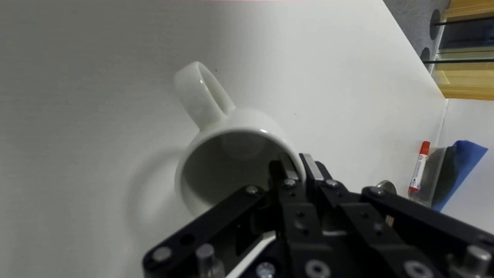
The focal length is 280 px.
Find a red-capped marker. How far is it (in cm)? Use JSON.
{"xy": [419, 166], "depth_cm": 71.0}
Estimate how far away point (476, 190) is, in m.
0.718
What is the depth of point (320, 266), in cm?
7.4
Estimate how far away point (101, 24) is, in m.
0.193
